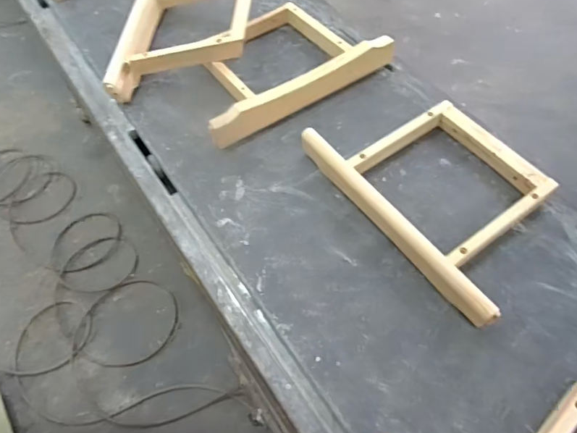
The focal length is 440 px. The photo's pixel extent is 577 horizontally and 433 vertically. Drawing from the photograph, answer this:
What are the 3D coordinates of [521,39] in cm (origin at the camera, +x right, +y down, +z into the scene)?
(111.4, -84.6, 208.8)

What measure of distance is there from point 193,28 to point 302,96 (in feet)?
1.263

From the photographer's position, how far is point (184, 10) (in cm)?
115.9

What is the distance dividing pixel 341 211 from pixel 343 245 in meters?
0.082

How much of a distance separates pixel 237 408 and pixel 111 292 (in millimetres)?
641

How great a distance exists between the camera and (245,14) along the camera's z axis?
1.022 meters

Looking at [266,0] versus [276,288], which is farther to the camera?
[266,0]

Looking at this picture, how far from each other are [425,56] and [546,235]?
156.8 cm

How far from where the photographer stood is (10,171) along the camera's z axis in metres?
1.828

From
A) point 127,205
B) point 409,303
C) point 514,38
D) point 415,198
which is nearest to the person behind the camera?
point 409,303

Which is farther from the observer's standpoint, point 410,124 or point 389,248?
point 410,124

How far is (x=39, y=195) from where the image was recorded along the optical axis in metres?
1.765

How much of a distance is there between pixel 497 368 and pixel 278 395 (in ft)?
1.154

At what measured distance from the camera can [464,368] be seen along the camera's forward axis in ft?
2.273

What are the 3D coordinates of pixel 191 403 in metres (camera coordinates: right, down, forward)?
(-0.305, 0.588, 1.363)

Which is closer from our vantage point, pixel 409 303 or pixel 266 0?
pixel 409 303

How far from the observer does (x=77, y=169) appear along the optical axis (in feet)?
5.864

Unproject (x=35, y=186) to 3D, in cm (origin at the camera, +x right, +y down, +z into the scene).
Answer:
(-103.6, -12.3, 178.5)

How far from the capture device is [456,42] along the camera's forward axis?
218.5 centimetres

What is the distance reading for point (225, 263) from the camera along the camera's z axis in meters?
0.819

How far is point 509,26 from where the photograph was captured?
2.118m

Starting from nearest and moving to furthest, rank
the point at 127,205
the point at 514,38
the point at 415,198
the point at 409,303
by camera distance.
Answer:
the point at 409,303 < the point at 415,198 < the point at 127,205 < the point at 514,38

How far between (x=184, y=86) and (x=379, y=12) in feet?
5.096
